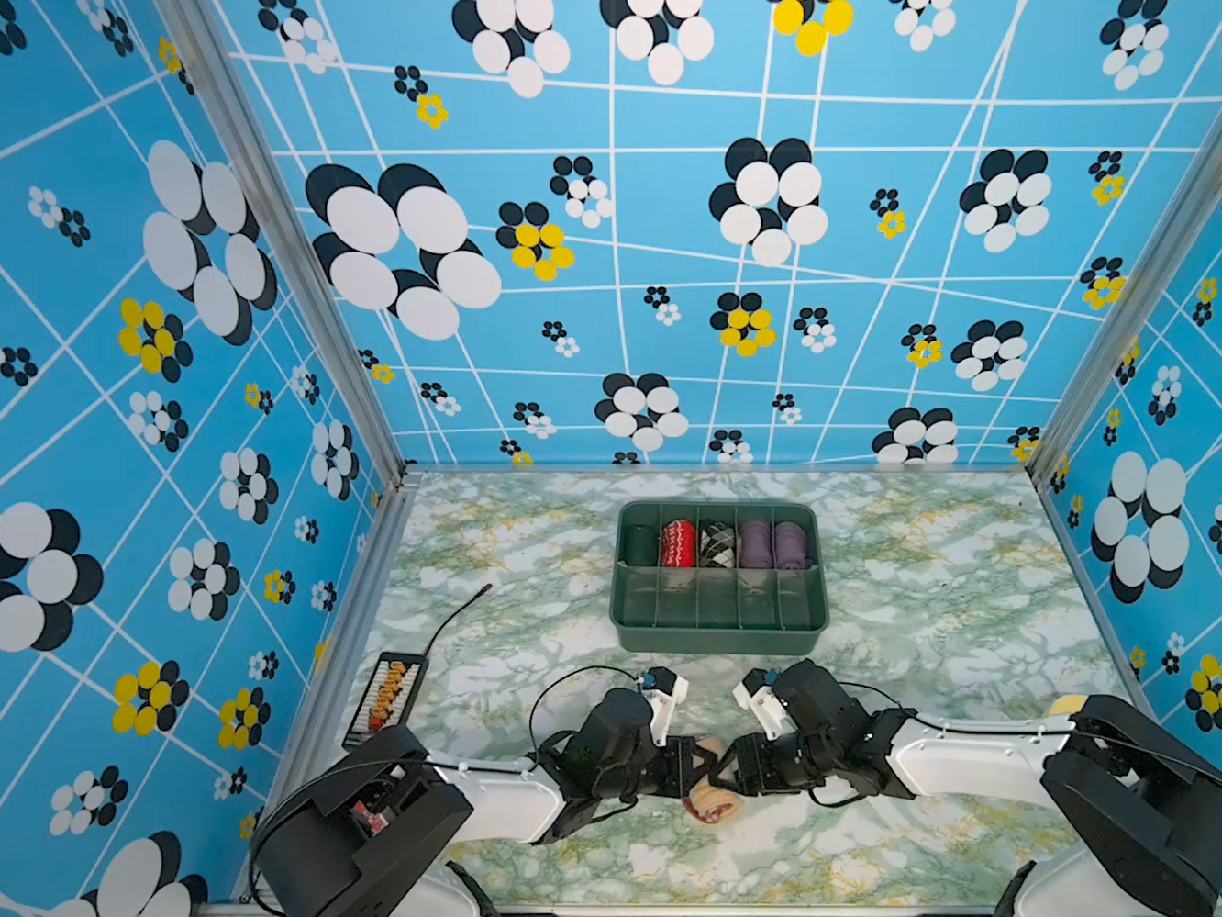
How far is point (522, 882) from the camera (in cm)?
80.1
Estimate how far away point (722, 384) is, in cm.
113.7
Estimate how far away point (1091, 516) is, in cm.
110.9
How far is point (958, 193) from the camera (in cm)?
89.9
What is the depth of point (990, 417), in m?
1.179
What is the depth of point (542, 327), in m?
1.053
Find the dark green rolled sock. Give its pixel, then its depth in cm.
(641, 542), 105.0 cm
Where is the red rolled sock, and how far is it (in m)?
(680, 537), 1.048 m
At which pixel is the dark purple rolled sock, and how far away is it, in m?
(790, 537), 1.046 m
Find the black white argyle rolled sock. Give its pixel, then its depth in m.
(716, 539), 1.044 m
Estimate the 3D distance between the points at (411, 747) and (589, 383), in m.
0.756
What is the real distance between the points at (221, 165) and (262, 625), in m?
0.571
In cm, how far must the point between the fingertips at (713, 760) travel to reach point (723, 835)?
8.9
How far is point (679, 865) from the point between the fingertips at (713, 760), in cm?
12.7
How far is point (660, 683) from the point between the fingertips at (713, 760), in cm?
13.5
